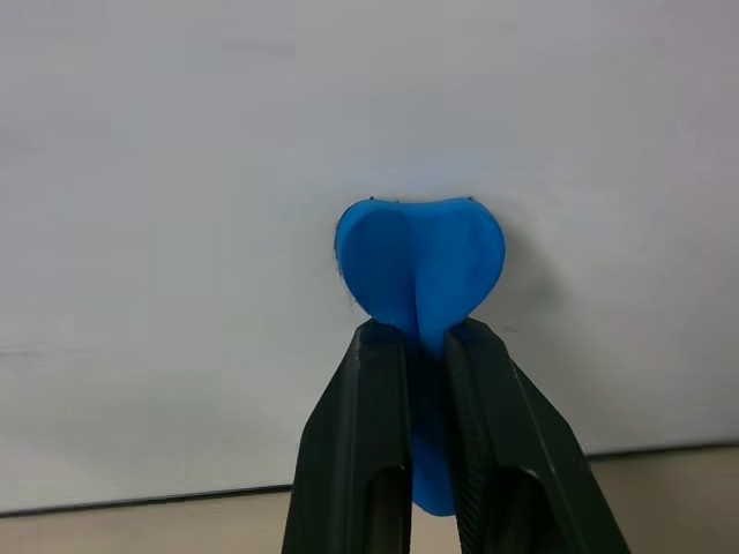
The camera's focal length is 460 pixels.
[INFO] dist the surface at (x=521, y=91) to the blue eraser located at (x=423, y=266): 0.038 m
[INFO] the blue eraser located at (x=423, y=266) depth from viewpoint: 0.085 m
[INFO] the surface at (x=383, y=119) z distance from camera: 0.088 m
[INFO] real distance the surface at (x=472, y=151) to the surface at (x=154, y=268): 0.074 m
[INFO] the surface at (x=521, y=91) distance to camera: 0.086 m
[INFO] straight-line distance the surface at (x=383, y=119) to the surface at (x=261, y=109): 0.023 m
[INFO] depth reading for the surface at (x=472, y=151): 0.092 m
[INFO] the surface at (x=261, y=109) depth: 0.086 m
